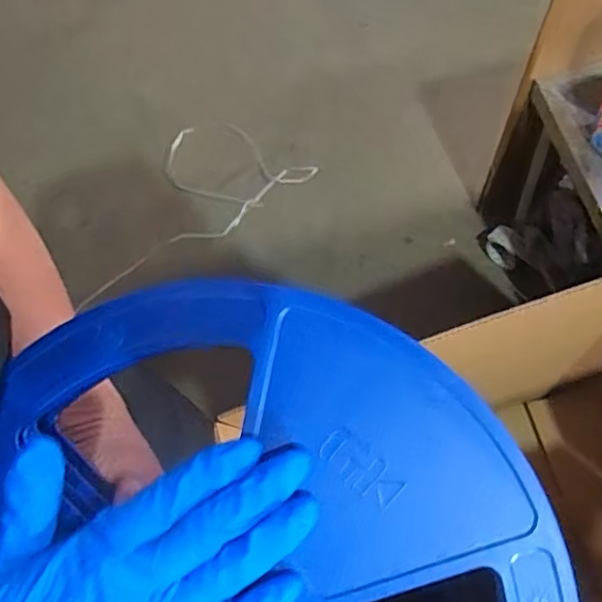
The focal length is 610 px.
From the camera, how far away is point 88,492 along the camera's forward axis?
0.300 meters

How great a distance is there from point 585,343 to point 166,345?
2.163 ft

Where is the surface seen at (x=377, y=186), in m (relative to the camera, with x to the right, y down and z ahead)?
(0.211, -0.276, 1.601)

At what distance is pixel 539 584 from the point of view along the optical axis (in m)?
0.236

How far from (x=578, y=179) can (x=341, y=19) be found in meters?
1.025

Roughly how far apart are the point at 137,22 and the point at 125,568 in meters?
1.917

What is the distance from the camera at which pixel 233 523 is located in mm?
253

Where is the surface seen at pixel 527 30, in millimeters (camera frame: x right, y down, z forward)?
(601, -681, 1616)

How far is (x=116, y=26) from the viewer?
1.921 m

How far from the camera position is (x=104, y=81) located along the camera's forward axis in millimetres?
1827

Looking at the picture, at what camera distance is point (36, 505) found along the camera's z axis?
0.256m

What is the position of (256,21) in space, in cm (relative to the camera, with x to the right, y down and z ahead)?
(-10.2, -74.7, 182.3)

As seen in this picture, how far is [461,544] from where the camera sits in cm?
24.7

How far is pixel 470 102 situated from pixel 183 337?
57.79 inches

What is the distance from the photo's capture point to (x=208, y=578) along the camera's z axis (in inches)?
9.81

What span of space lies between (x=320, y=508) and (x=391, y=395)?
5.9cm

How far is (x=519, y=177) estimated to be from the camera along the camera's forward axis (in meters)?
1.190
